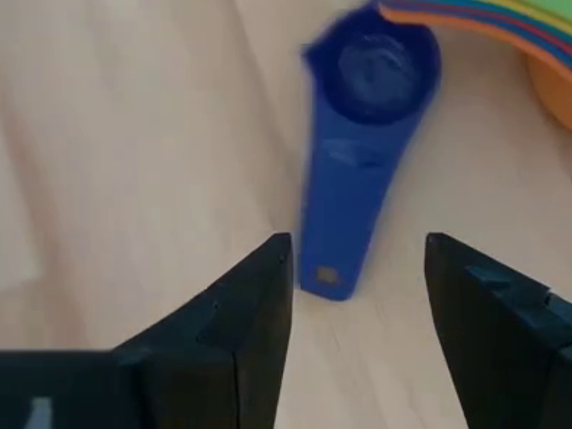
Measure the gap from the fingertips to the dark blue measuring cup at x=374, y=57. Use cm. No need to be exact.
11
